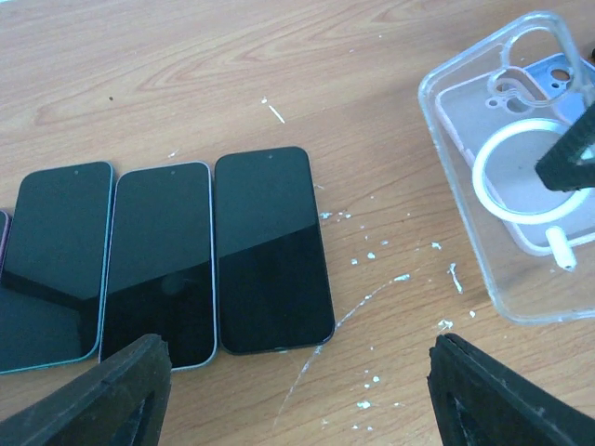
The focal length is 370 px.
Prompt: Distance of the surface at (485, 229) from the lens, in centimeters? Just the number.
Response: 21.7

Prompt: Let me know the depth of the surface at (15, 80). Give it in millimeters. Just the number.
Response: 340

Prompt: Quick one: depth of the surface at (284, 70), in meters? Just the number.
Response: 0.334

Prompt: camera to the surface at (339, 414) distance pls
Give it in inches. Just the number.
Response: 7.9

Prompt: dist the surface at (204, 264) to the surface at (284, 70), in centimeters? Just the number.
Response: 20.0

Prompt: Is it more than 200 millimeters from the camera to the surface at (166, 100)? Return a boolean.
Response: true

